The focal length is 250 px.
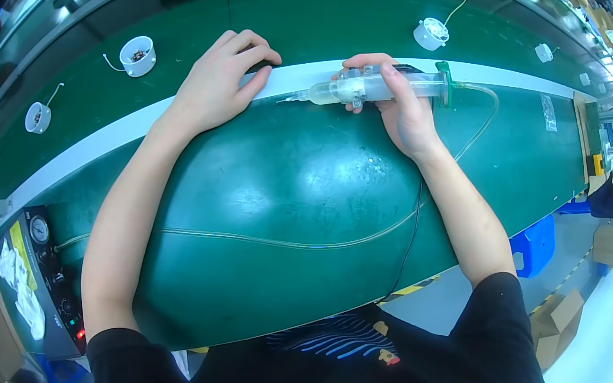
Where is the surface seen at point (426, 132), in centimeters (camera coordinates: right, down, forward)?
(13.0, -6.7, 25.0)

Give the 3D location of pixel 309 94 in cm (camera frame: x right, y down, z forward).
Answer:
(0.1, -10.8, 26.8)

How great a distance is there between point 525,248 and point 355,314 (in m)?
0.994

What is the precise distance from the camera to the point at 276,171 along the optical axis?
30.3cm

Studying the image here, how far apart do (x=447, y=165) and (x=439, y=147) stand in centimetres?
2.6

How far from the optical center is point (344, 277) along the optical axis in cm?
32.2

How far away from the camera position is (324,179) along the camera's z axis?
0.312 meters

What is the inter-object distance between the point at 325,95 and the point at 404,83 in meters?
0.086

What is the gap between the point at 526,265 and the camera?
80.0 centimetres

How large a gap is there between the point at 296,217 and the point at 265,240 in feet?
0.156

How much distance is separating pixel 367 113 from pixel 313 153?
0.091 metres

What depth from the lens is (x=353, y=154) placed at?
1.039 feet

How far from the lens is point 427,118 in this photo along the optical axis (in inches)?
9.61

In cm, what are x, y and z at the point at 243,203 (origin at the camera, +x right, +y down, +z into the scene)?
(-7.6, 1.4, 29.8)

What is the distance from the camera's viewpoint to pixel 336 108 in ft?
1.020

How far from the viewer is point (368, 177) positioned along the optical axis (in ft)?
1.050

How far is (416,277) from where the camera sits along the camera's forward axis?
33.4 centimetres
